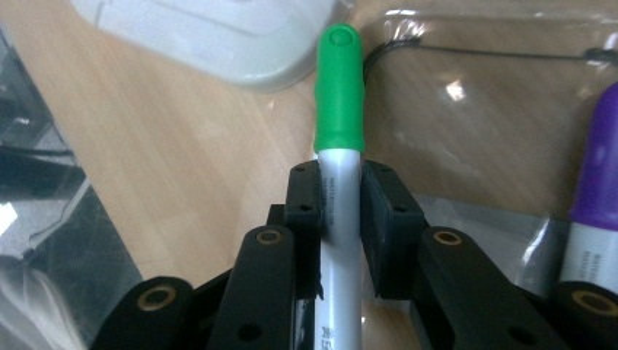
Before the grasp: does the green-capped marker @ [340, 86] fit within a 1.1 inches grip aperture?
yes
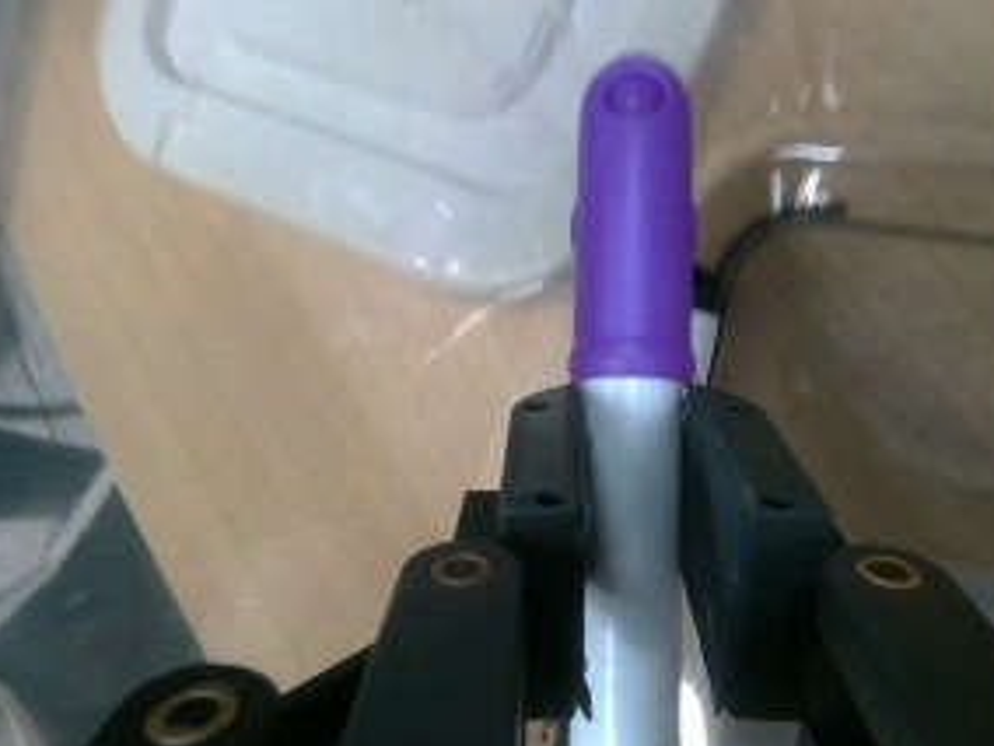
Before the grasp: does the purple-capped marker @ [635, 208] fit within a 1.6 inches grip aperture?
yes
